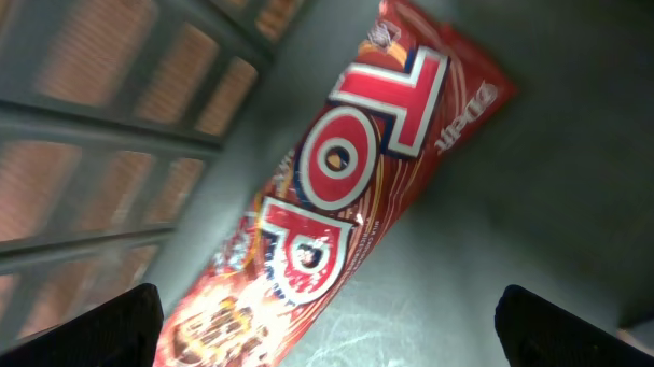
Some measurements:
> How far is the surface at (272, 47) from me, looking through this camera?
about 11.4cm
> Calculate the distance from the surface at (272, 47) to the surface at (426, 241).
about 8.4cm
> Please give distance of the surface at (259, 66) from the surface at (388, 98).
about 4.3cm
> What's the z-distance of the surface at (259, 66) from the camera?
about 11.4cm
> What distance is the surface at (446, 235) from the camera at?
about 12.2cm
> What is the depth value of the surface at (167, 107)?
about 8.9cm
> What's the distance between the surface at (446, 235) and the surface at (167, 107)?
about 9.6cm
